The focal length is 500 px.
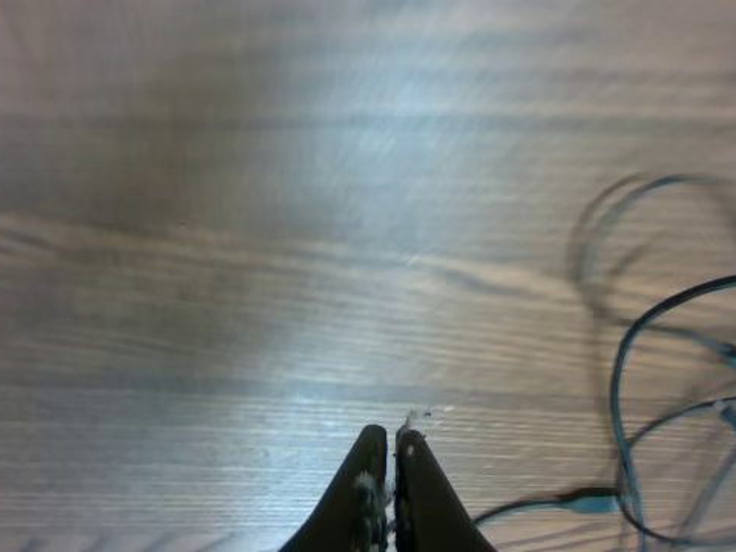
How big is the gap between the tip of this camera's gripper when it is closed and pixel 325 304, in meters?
0.16

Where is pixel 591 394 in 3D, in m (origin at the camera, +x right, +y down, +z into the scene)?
(0.132, 0.071, 0.287)

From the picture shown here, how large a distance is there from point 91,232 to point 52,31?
80mm

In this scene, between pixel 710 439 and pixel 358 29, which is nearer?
pixel 358 29

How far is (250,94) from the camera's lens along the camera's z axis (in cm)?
21.8

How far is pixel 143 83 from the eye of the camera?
8.31 inches

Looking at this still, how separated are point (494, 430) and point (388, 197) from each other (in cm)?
14.8

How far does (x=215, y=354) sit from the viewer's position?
0.25 meters

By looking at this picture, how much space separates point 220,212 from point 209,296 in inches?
1.58

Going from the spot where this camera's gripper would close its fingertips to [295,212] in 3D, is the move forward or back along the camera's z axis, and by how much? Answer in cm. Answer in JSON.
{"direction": "forward", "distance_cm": 13.9}

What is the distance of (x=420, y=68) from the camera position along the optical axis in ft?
0.74

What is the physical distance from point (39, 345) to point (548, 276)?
249mm

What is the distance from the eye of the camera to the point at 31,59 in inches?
8.00

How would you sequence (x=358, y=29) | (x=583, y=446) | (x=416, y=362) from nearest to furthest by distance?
(x=358, y=29)
(x=416, y=362)
(x=583, y=446)

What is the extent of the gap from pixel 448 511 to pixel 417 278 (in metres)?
0.19

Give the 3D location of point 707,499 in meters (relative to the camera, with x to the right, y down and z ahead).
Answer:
(0.234, 0.154, 0.326)

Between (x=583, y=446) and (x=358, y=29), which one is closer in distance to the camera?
(x=358, y=29)

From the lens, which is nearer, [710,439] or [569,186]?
[569,186]

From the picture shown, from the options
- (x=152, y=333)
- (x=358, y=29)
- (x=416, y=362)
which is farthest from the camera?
(x=416, y=362)

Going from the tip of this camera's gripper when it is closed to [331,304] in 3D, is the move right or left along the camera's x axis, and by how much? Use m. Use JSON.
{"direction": "left", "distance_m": 0.022}

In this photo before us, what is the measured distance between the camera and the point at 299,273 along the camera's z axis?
0.794 feet

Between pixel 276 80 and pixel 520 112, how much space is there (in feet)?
0.38

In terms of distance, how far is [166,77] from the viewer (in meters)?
0.21

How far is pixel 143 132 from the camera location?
0.22 meters

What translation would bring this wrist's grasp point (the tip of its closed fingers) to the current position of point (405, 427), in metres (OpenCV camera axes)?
(0.016, 0.049, 0.178)

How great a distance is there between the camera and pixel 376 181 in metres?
0.24

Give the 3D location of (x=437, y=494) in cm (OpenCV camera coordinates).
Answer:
(0.9, 2.9, 6.6)
